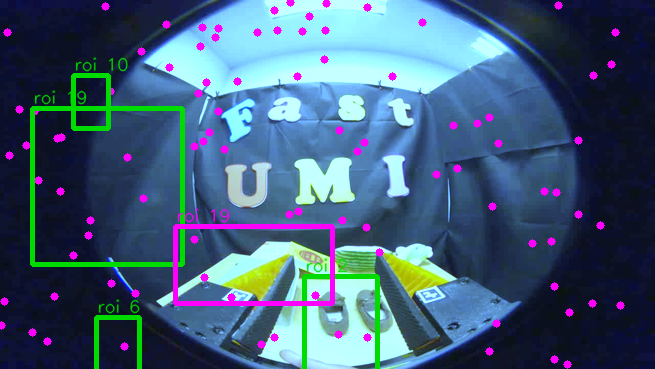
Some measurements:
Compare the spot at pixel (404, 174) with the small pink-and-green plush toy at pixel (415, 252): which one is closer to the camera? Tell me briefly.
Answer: The small pink-and-green plush toy at pixel (415, 252) is closer to the camera.
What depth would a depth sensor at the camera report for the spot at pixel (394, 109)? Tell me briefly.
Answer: It's about 101.7 centimeters away.
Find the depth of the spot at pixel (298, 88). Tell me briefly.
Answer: 100.3 centimeters.
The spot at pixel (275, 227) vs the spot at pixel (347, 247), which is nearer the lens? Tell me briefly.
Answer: Pretty sure it's the spot at pixel (347, 247).
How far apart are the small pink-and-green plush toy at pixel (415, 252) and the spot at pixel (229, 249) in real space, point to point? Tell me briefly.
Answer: That's roughly 114.4 centimeters.
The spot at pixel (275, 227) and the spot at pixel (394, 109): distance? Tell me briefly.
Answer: My estimate is 123.4 centimeters.
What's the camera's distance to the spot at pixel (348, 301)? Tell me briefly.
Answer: The depth is 45.8 centimeters.
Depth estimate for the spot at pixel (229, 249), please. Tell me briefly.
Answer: Its depth is about 90.9 centimeters.
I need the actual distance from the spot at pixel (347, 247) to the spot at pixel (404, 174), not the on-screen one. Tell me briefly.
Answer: Just about 62.5 centimeters.
